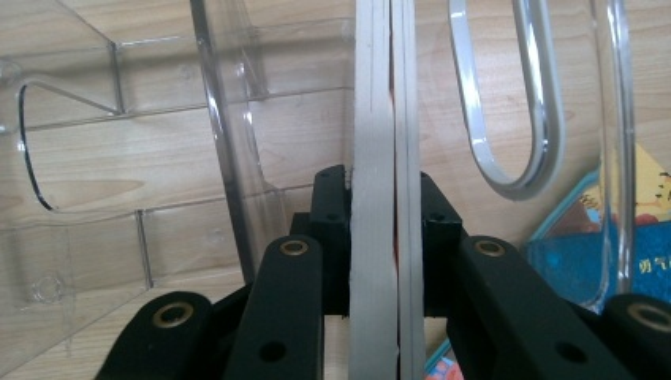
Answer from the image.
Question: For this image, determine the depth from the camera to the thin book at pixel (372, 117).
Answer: 8.1 cm

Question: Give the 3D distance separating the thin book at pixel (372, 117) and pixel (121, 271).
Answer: 19.4 cm

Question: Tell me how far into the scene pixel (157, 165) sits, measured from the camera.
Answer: 20.3 cm

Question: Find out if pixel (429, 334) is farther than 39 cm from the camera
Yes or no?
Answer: No

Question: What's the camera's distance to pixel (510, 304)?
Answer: 5.9 cm

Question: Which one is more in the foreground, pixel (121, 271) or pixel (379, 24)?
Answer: Pixel (379, 24)

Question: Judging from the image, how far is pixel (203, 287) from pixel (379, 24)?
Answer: 18.1 cm

